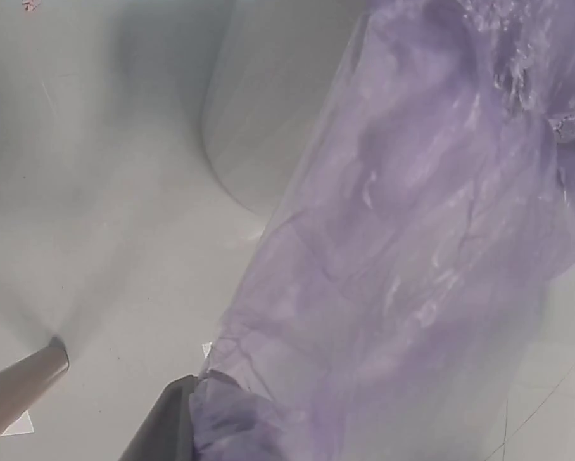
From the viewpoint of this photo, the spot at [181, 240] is 28.2 cm away.
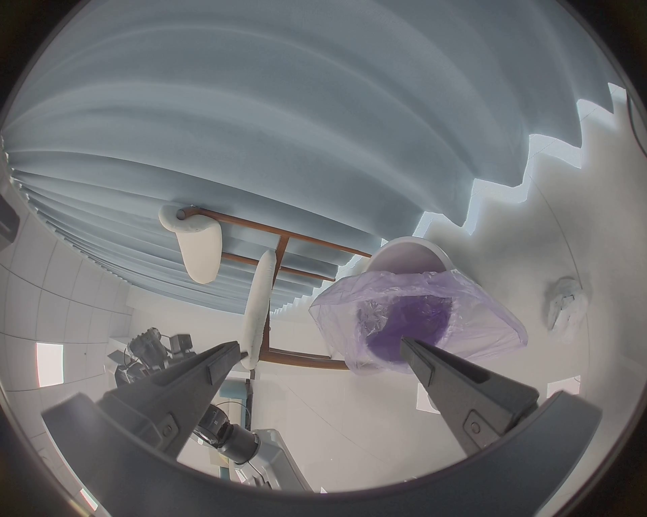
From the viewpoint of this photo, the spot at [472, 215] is 36.3 cm away.
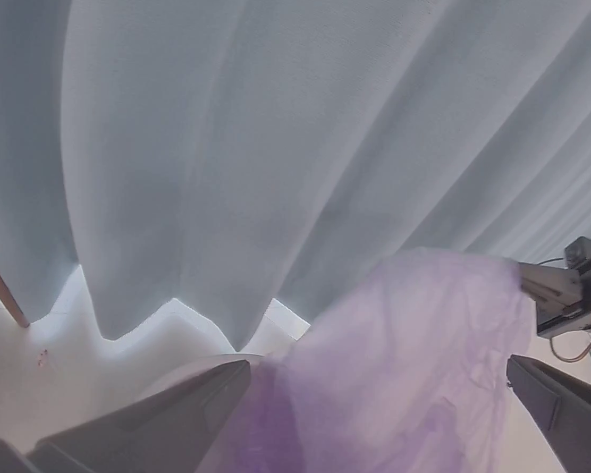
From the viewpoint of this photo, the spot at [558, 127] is 28.9 cm away.
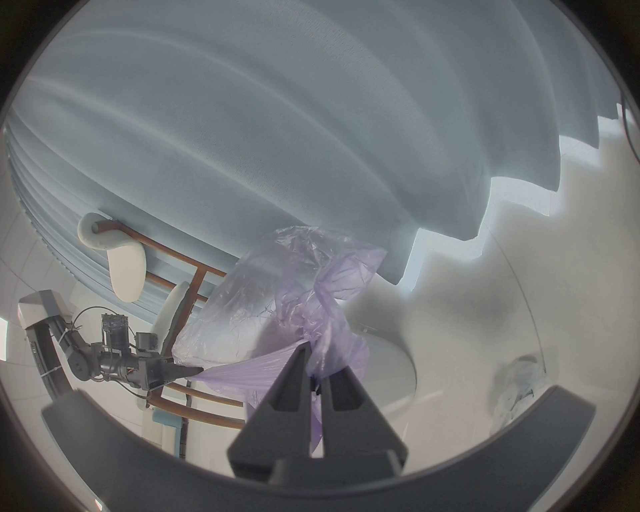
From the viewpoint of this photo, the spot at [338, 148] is 22.2 cm away.
